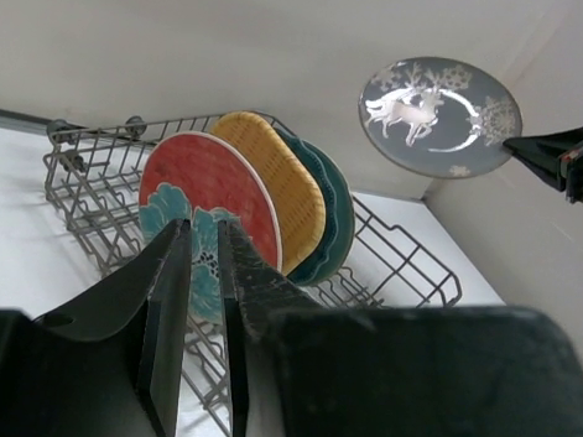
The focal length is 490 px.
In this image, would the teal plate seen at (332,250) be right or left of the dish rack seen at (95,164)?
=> right
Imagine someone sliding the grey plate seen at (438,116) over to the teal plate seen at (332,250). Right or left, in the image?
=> left
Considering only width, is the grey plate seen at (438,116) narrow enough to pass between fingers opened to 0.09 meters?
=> no
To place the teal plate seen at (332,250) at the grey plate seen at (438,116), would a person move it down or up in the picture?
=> up
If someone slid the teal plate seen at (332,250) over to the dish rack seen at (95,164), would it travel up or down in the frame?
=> up
